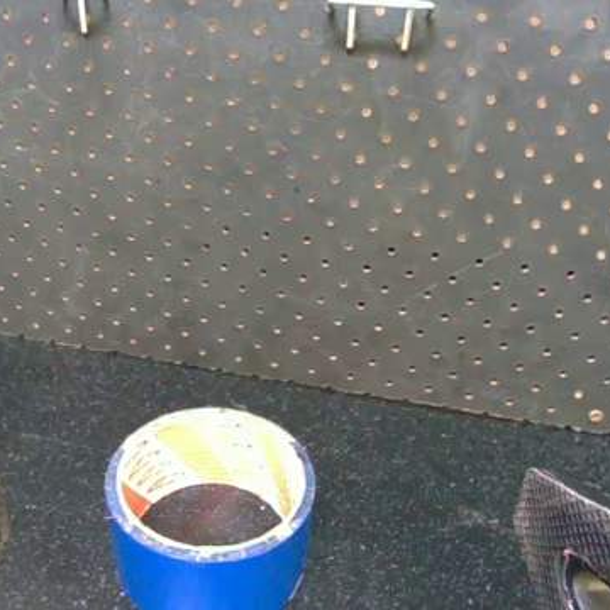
**Question:** How far does the hand need to go straight ahead to be even with the blue tape roll near (177, 575)? Answer in a sentence.
**Answer:** The blue tape roll near (177, 575) is 6.6 centimetres ahead.

**Question:** Left or right: which way must the jaws travel to line up with the blue tape roll near (177, 575)? Answer in a sentence.
**Answer:** I'm going with left.

**Question:** How far forward is the pegboard near (475, 226), measured from the fingertips along where the gripper points? Tell me briefly.
**Answer:** Close to 23.1 centimetres.

**Question:** Sideways adjustment for the pegboard near (475, 226)? Tell me briefly.
**Answer:** Around 11.7 centimetres right.

